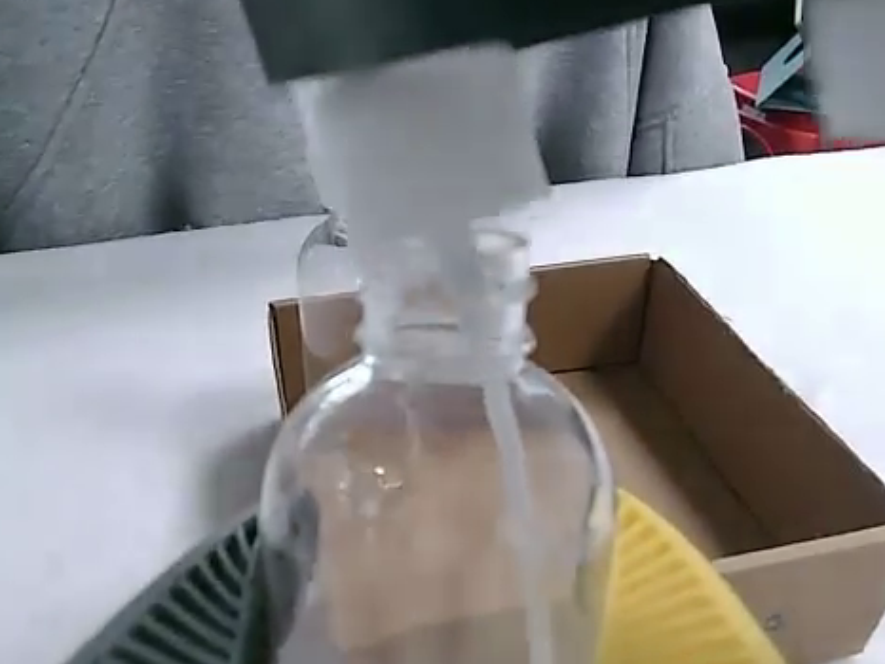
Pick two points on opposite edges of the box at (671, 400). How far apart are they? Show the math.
Real span ≈ 16.5 cm
Endpoints: (544, 268), (879, 617)
Apparent span = √((879 − 544)² + (617 − 268)²) = 484 px
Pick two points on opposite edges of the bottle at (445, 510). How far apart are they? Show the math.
Real span ≈ 4.2 cm
Endpoints: (261, 510), (612, 510)
Apparent span = 612 − 261 = 351 px
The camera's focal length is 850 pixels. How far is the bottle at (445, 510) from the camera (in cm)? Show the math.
Distance = focal length × real span ÷ apparent span = 850 × 4.2 ÷ 351 = 10.2 cm
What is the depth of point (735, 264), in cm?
44.0
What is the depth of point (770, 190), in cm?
51.0
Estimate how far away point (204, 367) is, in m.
0.380
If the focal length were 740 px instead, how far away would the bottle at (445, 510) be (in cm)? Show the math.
Distance = focal length × real span ÷ apparent span = 740 × 4.2 ÷ 351 = 8.9 cm
